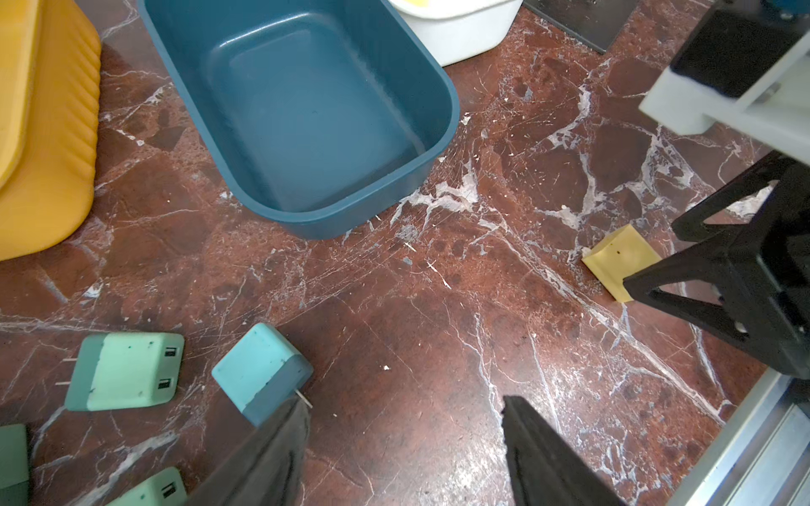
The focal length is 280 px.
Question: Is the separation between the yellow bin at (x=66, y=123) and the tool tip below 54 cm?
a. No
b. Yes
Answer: b. Yes

